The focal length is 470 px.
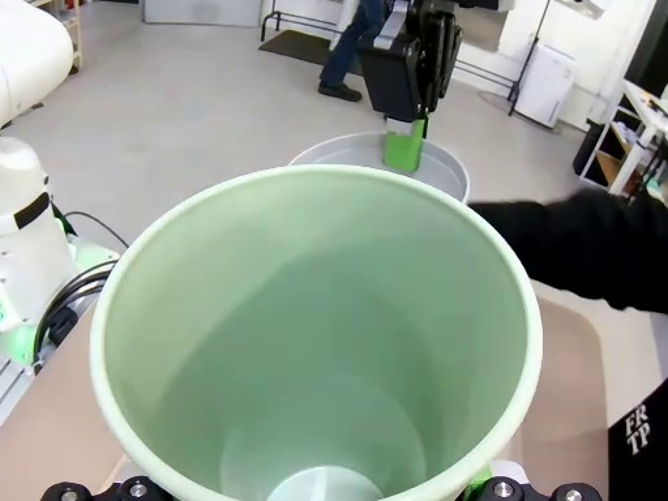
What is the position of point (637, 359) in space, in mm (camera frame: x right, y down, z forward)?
(1340, 453, 1744)

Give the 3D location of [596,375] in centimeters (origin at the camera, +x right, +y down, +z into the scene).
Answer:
(33.5, 15.2, 52.2)

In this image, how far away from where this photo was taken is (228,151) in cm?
224.0

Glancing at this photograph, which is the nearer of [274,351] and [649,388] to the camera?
[274,351]

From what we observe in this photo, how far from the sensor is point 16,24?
1.262ft

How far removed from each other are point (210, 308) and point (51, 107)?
9.393 ft

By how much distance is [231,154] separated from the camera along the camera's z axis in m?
2.22

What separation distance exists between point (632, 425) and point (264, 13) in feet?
12.69

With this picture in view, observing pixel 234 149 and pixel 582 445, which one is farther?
pixel 234 149

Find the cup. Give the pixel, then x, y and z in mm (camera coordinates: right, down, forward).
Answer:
(316, 349), at (-5, 31, 147)

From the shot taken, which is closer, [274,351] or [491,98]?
[274,351]

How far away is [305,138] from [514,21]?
199.3cm

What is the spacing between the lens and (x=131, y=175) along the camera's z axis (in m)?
1.99

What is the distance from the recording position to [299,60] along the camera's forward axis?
3259mm

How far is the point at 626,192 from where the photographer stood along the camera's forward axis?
7.302 ft

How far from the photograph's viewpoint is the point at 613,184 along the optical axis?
2.26 meters

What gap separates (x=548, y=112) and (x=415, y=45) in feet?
11.34

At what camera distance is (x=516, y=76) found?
3342 millimetres
